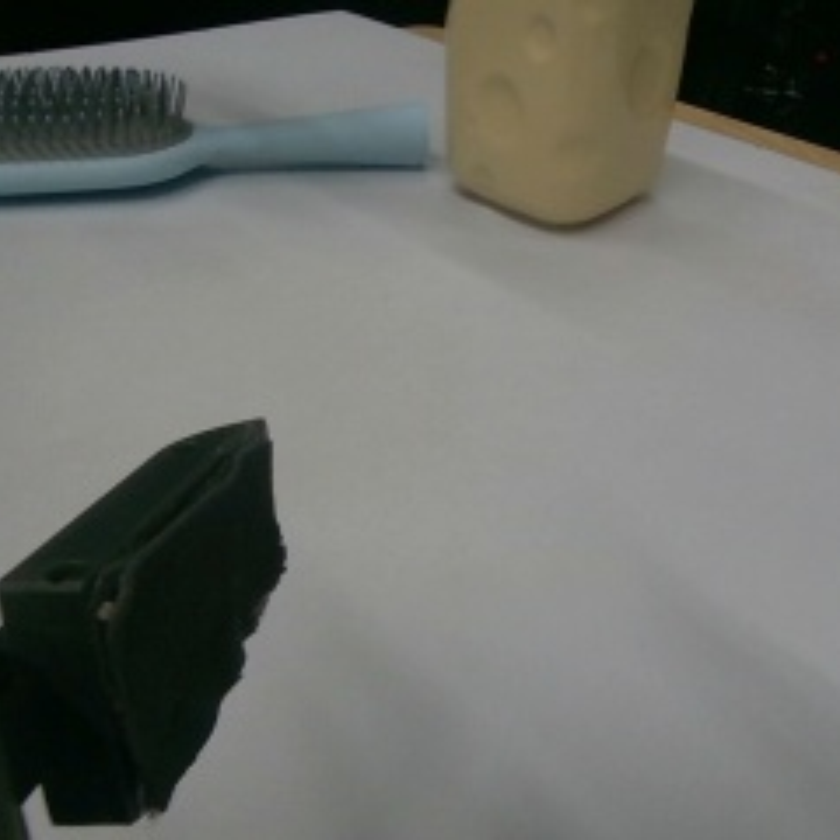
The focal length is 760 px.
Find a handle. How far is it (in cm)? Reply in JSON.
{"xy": [372, 138], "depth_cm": 36.6}
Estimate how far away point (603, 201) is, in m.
0.333
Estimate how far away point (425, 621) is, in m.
0.178
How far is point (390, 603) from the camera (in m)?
0.181
